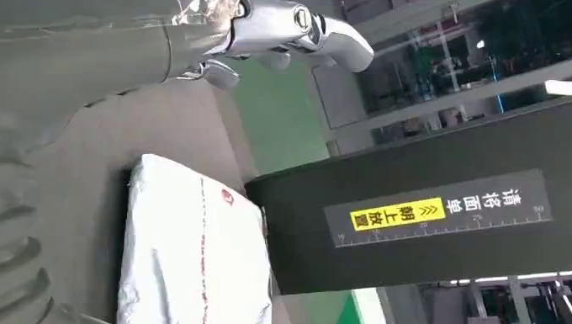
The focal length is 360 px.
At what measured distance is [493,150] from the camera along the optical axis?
0.319 m

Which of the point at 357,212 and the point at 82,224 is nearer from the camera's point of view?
the point at 82,224

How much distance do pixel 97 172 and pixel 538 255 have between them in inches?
14.94

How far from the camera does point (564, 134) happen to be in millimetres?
294

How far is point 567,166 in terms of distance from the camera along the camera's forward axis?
29.8cm

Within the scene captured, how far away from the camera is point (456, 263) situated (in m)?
0.354

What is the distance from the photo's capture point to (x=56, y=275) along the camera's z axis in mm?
222

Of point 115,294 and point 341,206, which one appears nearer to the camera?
point 115,294

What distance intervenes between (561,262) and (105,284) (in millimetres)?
374

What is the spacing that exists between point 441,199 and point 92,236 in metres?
0.302

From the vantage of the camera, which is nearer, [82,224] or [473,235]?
[82,224]

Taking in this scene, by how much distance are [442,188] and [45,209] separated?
1.064 feet

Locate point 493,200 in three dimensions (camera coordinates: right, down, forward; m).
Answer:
(0.188, 0.035, 0.327)

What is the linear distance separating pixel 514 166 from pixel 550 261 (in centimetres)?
9.1

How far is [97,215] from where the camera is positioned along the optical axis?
0.260m

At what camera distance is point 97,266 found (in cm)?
25.0

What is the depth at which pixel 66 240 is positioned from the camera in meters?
0.234

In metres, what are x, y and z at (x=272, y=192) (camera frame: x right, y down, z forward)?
(-0.017, 0.036, 0.430)

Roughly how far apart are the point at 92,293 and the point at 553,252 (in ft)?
1.227

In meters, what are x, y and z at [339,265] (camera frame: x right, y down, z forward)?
(0.060, 0.117, 0.410)

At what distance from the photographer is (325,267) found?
0.419 m
